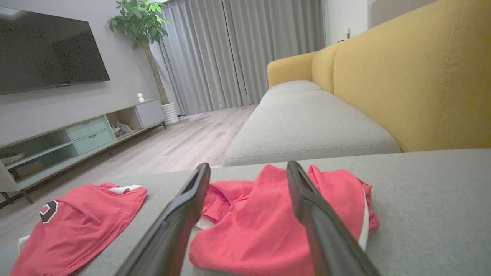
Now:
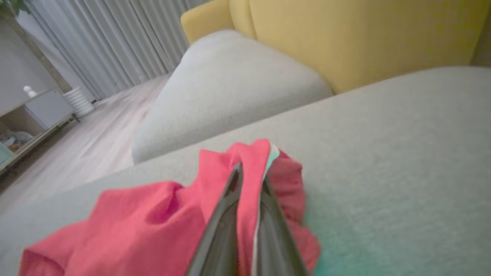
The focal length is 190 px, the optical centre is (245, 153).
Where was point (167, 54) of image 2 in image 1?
[247, 91]
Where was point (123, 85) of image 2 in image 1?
[205, 108]
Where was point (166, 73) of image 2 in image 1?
[241, 105]
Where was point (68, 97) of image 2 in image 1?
[164, 108]
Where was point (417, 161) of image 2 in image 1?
[454, 200]
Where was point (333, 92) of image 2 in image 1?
[401, 149]
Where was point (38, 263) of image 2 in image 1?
[210, 192]
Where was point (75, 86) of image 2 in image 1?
[171, 101]
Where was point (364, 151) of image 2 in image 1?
[416, 188]
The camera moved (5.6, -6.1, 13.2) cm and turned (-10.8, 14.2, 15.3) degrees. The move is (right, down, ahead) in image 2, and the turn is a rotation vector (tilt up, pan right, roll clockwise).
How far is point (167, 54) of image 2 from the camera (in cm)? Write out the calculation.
Match in image 1: (247, 91)
Lens distortion: small
With the camera's turn undone = (247, 91) rotated by (10.8, -14.2, -15.3) degrees = (173, 54)
Shift in x = 173 - 167 = 6 px, too small to triangulate
Depth by eye ≈ 305.8 cm
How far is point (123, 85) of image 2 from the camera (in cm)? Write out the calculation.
Match in image 1: (205, 108)
Lens distortion: small
With the camera's turn undone = (205, 108) rotated by (10.8, -14.2, -15.3) degrees = (130, 83)
Shift in x = 130 - 123 = 7 px, too small to triangulate
Depth by eye ≈ 318.9 cm
